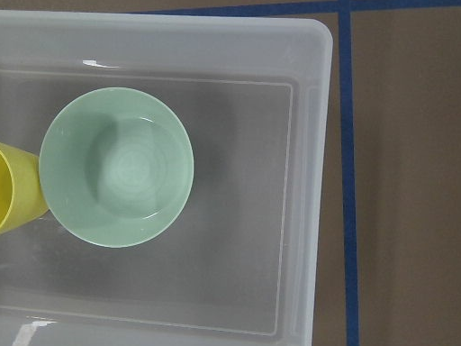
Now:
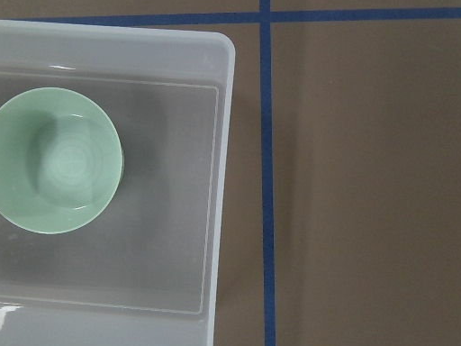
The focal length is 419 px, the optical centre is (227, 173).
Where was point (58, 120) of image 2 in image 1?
[119, 123]
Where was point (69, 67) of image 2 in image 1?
[132, 65]
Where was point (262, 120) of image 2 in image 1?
[342, 120]
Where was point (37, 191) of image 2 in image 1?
[97, 200]
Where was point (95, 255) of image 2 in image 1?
[159, 269]
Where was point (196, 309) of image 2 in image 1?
[270, 330]
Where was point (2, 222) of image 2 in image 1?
[59, 233]
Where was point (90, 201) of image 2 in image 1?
[153, 210]
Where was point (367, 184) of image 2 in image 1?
out of view
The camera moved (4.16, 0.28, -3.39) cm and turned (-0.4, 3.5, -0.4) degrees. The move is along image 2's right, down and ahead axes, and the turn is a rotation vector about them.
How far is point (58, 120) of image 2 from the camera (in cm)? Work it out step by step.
Match in image 1: (119, 123)
Lens distortion: small
With the camera's turn undone = (119, 123) rotated by (0.4, -3.5, 0.4) degrees = (91, 118)
Disparity in x = 91 - 58 = 33 px
Pixels from centre = 91 - 227 = -136 px
Depth = (focal length * move right - pixels from centre * move ahead) / disparity = (419 * 4.16 - (-136) * (-3.39)) / 33 = (1743.04 - 461.04) / 33 = 1282 / 33 = 38.8 cm
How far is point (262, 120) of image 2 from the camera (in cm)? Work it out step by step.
Match in image 1: (342, 120)
Lens distortion: small
With the camera's turn undone = (342, 120) rotated by (0.4, -3.5, 0.4) degrees = (315, 119)
Disparity in x = 315 - 262 = 53 px
Pixels from centre = 315 - 227 = 88 px
Depth = (focal length * move right - pixels from centre * move ahead) / disparity = (419 * 4.16 - 88 * (-3.39)) / 53 = (1743.04 - (-298.32)) / 53 = 2041.36 / 53 = 38.5 cm
